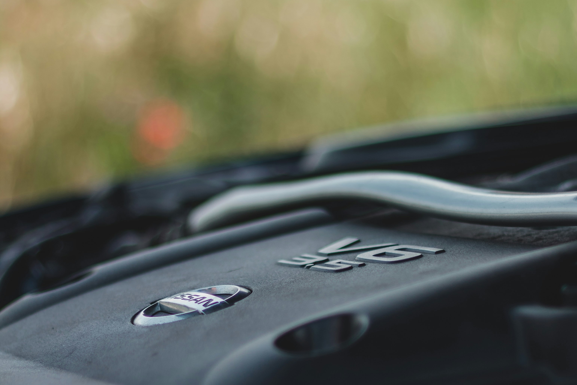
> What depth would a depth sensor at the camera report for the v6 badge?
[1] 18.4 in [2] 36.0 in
[2] 36.0 in
